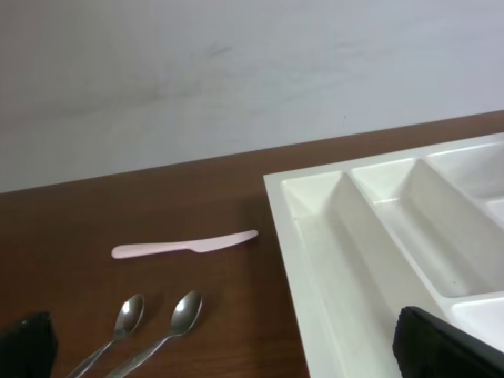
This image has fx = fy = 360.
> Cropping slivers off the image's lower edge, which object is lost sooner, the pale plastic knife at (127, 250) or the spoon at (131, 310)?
The spoon.
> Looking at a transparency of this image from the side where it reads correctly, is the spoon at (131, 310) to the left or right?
Left.
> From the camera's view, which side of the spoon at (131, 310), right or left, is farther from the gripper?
Left.
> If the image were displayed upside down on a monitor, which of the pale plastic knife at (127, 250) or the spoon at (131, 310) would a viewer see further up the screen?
The spoon.
